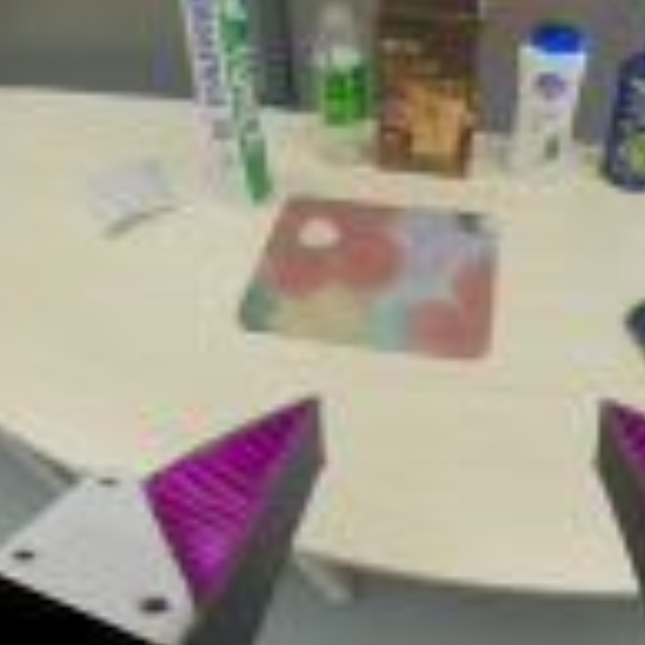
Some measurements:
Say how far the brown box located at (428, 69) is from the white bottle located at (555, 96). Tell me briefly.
Estimated: 15.0 centimeters.
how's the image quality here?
It's blurry and low-res, but bright enough to make out the main objects.
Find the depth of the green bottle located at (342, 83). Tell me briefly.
Around 64.7 centimeters.
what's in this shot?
A gripper with purple ribbed fingers faces a pale table with a colorful patterned mat, a few bottles, a brown box, a tall green-and-white package and a small whitish packet.
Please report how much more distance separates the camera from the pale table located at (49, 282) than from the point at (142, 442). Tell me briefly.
Something like 14.0 centimeters.
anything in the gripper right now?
No, the jaws are open with nothing between them.
